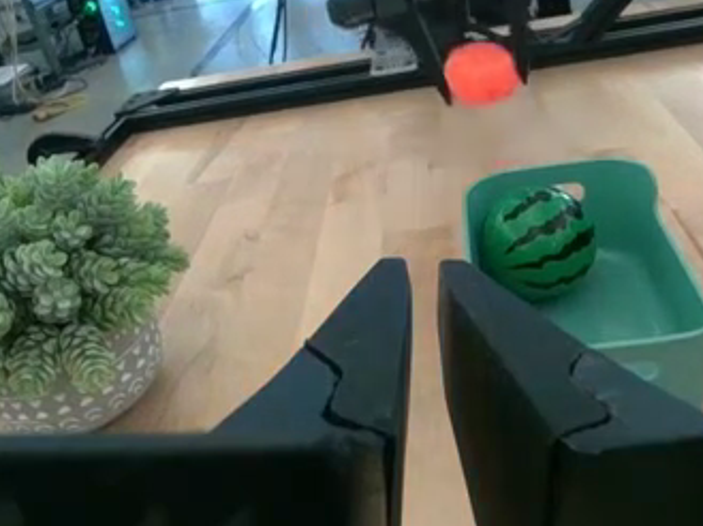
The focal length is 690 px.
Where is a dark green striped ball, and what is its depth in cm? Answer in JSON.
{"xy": [537, 257], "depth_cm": 34.1}
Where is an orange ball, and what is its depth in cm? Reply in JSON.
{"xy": [479, 65], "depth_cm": 46.4}
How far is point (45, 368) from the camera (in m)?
0.29
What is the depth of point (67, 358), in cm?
29.6
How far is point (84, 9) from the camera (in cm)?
428.9
